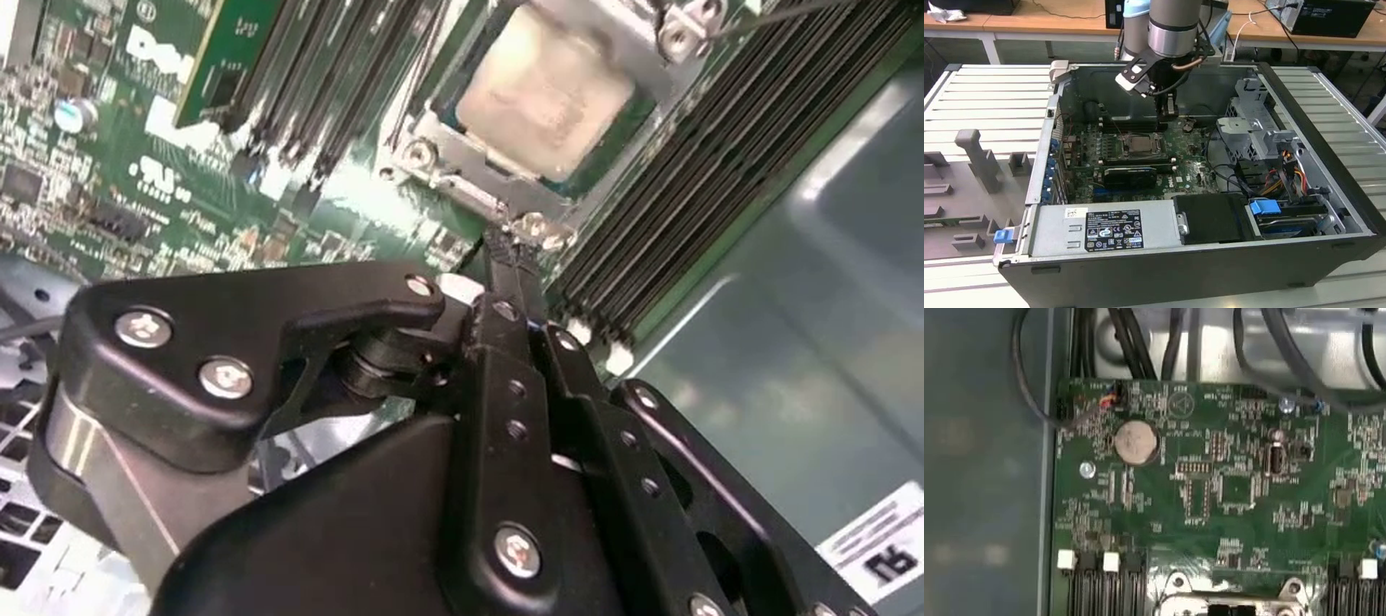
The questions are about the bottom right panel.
Quick check: width of the coin battery at pixel (x=1135, y=441)?
0.8 in
